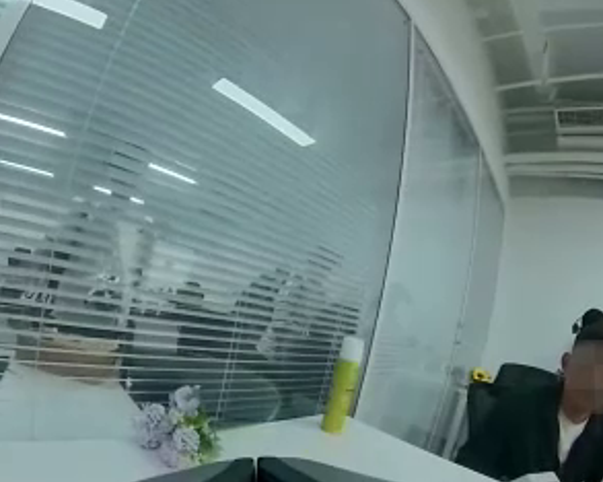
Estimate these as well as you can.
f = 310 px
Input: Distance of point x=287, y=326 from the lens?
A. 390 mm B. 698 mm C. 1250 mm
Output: B
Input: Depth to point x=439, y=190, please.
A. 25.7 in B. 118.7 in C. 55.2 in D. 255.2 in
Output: C
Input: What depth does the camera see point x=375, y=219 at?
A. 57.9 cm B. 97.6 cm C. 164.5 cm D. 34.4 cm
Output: B
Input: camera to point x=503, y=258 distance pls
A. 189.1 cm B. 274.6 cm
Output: B
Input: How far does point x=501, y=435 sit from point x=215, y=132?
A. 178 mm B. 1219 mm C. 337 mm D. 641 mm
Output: B
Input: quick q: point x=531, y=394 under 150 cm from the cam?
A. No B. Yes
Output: B
